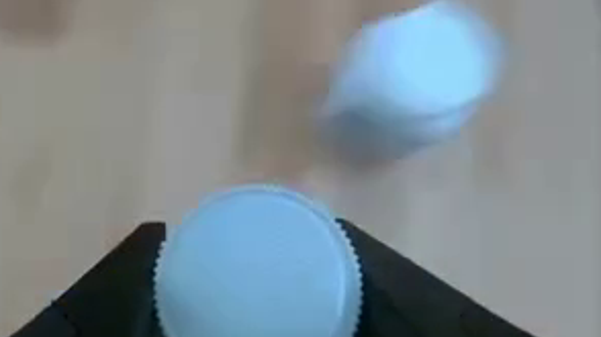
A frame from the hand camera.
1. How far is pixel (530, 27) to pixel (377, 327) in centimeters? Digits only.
29.5
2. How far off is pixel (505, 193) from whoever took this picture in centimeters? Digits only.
33.3
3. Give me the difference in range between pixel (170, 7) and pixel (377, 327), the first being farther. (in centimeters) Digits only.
22.9
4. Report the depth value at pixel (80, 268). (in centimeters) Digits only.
28.8
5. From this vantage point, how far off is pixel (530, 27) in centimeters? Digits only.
34.9
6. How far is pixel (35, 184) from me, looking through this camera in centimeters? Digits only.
28.9
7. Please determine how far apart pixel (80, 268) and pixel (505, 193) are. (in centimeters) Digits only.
19.9
